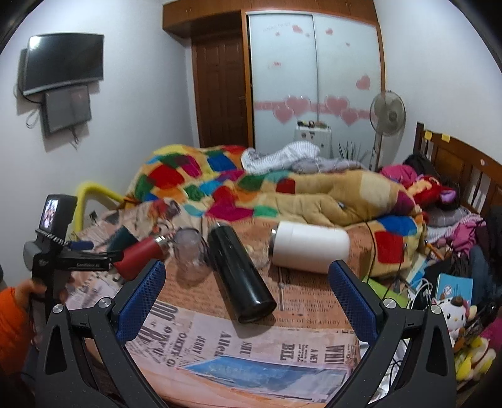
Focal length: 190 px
**Question:** How is the black flask positioned relative to the camera? Give its x, y, z in millimeters, where the axes are x right, y down, z forward.
**Answer:** (7, 123, 249)

